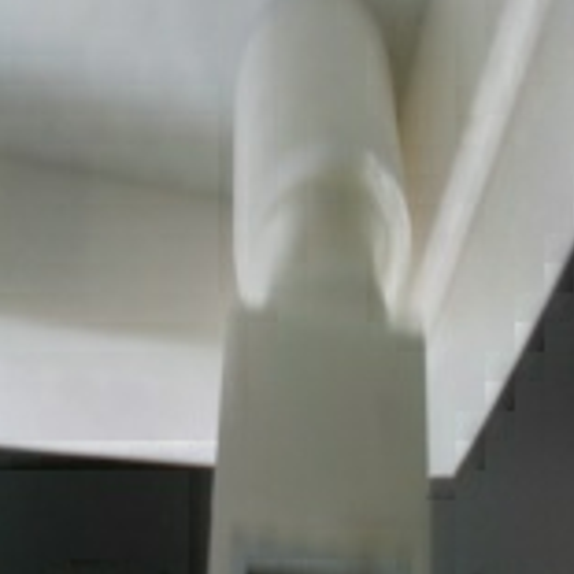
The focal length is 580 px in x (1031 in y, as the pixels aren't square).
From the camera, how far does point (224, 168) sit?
13.6 cm

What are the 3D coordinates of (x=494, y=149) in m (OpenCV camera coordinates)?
(0.036, -0.013, 0.102)

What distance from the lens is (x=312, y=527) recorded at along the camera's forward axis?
0.083 meters

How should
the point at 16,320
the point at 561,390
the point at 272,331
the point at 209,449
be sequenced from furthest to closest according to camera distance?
the point at 561,390
the point at 209,449
the point at 16,320
the point at 272,331

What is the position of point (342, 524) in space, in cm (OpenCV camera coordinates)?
(0.8, 1.9, 8.3)

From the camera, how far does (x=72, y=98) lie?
126 millimetres

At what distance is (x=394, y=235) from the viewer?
10.6 centimetres

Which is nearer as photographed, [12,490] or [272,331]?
[272,331]

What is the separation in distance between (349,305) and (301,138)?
0.061ft

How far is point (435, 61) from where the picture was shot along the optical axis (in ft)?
0.371

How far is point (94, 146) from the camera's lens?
0.432 feet

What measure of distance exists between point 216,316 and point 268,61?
3.3 cm

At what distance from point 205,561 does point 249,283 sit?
144 mm

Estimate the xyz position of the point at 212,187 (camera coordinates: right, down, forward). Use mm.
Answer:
(-18, -13, 139)

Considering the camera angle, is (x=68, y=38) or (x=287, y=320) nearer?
(x=287, y=320)

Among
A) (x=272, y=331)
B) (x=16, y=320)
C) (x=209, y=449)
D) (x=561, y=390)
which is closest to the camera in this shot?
(x=272, y=331)

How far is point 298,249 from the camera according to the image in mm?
100

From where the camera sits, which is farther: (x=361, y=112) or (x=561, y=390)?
(x=561, y=390)

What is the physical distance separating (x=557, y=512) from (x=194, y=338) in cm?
16.5

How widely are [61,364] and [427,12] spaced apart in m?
0.086

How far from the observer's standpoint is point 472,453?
0.660ft

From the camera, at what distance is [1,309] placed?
0.383ft
